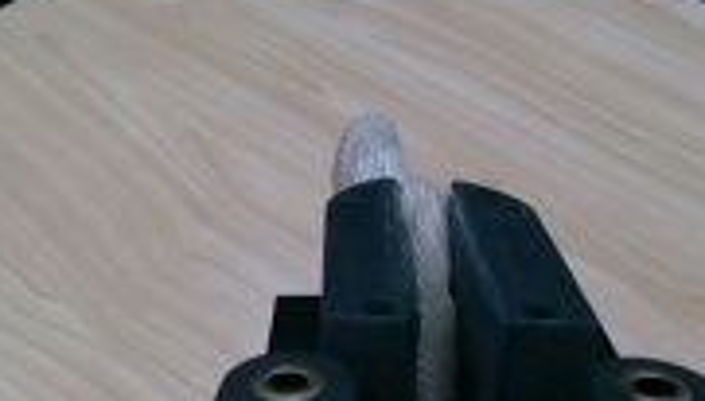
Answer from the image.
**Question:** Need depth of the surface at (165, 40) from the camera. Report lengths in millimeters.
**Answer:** Maybe 423 mm.

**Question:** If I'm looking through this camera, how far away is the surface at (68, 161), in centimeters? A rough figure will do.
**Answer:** The surface at (68, 161) sits about 37 cm away.

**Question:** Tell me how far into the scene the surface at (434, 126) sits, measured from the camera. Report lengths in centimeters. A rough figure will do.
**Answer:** Roughly 37 cm.

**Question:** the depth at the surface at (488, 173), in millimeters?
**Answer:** Close to 354 mm.

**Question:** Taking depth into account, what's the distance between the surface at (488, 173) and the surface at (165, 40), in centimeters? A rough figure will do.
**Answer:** Looks like 18 cm.

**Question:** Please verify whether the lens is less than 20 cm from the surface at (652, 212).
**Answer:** no

